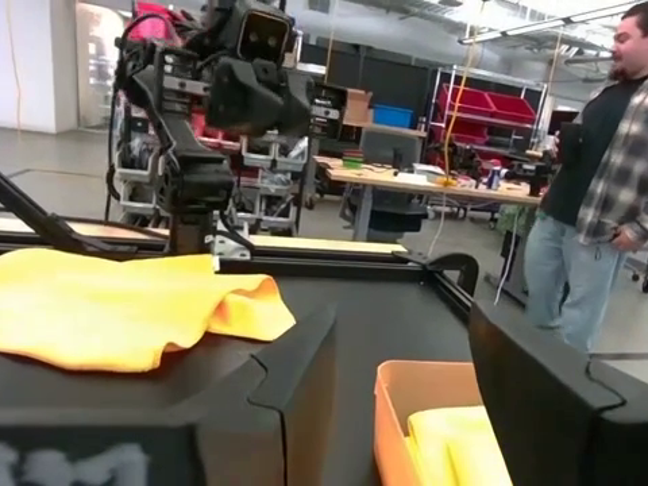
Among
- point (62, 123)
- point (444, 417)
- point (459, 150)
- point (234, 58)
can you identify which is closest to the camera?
point (444, 417)

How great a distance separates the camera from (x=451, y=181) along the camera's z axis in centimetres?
225.7

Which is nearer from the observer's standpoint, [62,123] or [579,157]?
[579,157]

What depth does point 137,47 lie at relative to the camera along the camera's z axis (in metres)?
0.670

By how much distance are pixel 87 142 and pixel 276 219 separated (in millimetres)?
3995

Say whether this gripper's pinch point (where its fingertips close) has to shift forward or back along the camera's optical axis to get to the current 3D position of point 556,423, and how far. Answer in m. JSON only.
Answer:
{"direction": "back", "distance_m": 0.044}

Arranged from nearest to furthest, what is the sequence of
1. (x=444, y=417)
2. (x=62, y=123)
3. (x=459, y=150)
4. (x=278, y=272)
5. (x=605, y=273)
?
(x=444, y=417) < (x=278, y=272) < (x=605, y=273) < (x=459, y=150) < (x=62, y=123)

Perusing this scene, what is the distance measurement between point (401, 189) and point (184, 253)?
164.7cm

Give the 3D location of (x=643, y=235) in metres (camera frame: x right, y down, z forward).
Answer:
(1.078, -0.025, 1.376)

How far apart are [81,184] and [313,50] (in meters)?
2.452

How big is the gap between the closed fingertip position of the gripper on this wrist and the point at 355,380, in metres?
0.321

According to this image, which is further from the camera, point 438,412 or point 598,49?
point 598,49

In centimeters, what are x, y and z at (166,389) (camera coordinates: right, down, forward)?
(-12.8, 12.0, 36.9)

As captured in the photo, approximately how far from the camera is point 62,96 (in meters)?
5.024

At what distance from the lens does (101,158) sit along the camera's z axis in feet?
15.052

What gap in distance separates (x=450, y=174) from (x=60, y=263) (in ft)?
7.079

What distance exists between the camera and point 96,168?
4.170 m

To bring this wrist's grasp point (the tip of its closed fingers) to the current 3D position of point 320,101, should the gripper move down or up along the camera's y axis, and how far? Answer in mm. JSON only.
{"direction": "up", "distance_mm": 162}

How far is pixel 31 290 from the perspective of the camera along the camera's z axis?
0.482m

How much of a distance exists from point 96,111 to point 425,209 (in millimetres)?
4444

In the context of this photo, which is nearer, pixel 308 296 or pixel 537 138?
pixel 308 296

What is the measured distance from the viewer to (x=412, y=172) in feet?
8.104

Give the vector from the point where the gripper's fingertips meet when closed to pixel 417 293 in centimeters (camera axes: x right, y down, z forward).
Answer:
(11.7, 5.5, 51.8)

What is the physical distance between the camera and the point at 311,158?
2294mm

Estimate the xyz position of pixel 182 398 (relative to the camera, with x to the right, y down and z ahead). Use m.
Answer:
(-0.112, 0.125, 0.360)

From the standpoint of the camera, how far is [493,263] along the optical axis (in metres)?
3.261

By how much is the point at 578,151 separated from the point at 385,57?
3204mm
